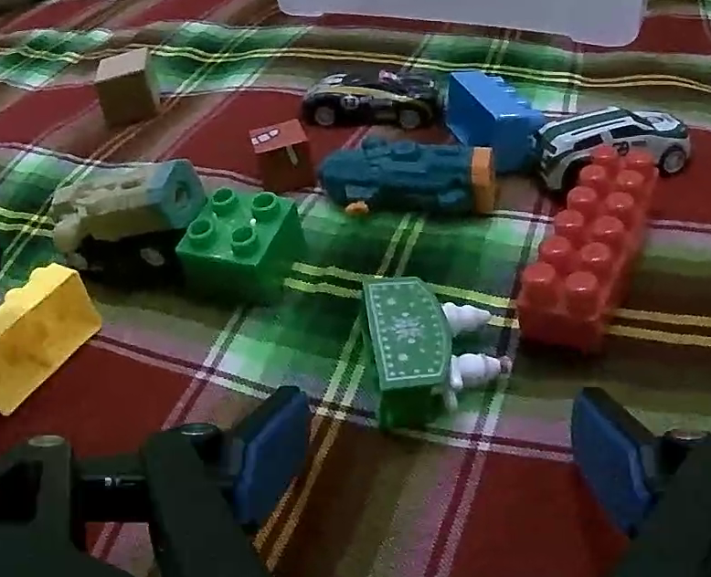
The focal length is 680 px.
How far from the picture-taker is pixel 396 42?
14.10 inches

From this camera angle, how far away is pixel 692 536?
0.209ft

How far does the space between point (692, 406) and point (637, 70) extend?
0.672 ft

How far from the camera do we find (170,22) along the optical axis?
427 mm

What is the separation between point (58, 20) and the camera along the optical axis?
50.7cm

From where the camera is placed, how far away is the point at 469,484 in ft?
0.532

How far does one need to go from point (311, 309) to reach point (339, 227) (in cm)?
3.7

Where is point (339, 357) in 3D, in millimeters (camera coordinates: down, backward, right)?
(20, -198, -5)

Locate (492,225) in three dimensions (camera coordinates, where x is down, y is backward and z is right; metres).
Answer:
(-0.021, -0.225, 0.046)

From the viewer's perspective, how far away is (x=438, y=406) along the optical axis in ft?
0.585

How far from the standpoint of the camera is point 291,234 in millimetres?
220

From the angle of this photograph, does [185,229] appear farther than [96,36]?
No

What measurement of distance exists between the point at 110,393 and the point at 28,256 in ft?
0.302

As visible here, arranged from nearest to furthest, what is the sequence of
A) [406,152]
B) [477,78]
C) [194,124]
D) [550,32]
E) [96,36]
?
[406,152], [477,78], [194,124], [550,32], [96,36]

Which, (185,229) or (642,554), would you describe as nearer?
(642,554)

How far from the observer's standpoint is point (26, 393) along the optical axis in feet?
0.660

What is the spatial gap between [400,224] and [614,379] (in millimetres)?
92

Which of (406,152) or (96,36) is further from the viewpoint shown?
(96,36)

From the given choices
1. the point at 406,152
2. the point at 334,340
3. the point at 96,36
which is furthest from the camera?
the point at 96,36

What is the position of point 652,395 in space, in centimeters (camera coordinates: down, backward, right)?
(2.9, -16.7, 7.7)

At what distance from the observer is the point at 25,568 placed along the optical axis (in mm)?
61

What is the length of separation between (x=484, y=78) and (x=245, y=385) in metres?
0.154

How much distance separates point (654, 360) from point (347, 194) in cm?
11.6
